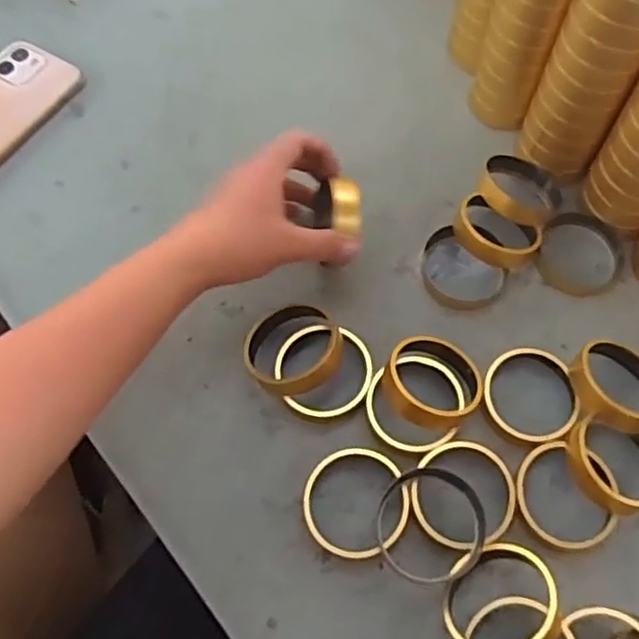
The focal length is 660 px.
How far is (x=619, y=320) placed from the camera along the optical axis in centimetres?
50.8

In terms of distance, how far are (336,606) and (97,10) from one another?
1.941 ft

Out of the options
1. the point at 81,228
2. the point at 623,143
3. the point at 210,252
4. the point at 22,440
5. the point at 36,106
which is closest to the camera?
the point at 22,440

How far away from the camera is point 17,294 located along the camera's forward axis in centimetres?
51.5

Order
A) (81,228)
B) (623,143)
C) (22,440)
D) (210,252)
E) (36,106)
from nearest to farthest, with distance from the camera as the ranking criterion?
1. (22,440)
2. (210,252)
3. (623,143)
4. (81,228)
5. (36,106)

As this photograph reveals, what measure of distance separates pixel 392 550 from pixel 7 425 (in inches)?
9.52

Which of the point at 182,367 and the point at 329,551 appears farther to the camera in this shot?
the point at 182,367

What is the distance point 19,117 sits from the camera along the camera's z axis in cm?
58.5

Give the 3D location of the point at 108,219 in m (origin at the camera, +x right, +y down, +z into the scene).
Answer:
(-0.167, -0.080, 0.540)

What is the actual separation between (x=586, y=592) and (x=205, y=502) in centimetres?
26.1

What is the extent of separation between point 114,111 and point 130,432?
299 millimetres

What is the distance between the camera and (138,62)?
62.7 cm

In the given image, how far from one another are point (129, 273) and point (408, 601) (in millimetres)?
269

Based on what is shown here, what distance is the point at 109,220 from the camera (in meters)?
0.540

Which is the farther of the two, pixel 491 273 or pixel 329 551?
pixel 491 273

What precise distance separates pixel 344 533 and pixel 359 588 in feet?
0.116

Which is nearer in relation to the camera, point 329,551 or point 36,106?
point 329,551

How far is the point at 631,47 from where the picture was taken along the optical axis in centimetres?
42.5

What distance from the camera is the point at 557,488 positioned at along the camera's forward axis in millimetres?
460

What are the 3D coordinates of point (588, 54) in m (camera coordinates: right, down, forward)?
(0.192, -0.189, 0.448)

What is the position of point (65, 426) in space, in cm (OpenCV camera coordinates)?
(-14.8, 6.2, 40.4)

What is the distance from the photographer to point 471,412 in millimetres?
458

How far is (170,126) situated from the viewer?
60.0cm
